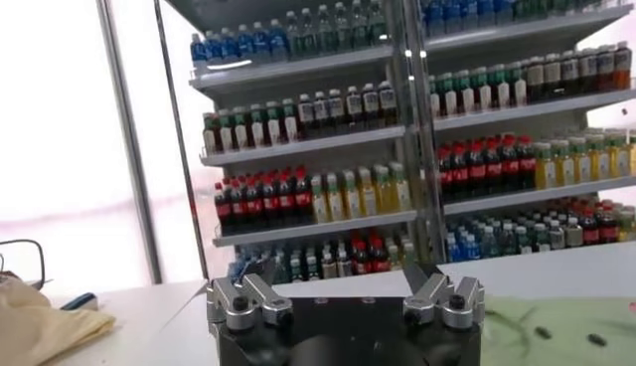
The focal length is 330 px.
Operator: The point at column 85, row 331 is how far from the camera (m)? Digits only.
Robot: 0.503
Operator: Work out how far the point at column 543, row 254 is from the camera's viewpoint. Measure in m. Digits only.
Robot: 0.580
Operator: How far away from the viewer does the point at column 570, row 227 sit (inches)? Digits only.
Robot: 53.7
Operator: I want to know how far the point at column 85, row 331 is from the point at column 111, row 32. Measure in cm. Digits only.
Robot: 212.0
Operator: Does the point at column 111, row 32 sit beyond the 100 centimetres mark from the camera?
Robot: Yes.
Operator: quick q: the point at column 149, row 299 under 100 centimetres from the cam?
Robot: Yes.
